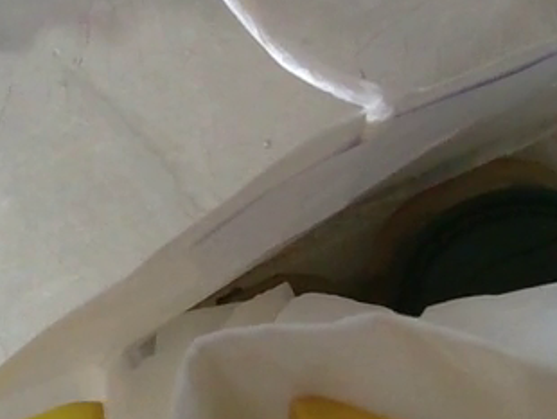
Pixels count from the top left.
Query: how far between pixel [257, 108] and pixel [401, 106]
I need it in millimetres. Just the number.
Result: 276
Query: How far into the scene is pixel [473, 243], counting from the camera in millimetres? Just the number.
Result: 229
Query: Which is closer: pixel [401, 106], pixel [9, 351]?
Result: pixel [401, 106]
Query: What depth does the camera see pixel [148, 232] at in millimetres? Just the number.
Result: 356
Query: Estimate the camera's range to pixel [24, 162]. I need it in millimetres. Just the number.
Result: 354
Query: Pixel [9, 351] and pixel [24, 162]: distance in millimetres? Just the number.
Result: 96
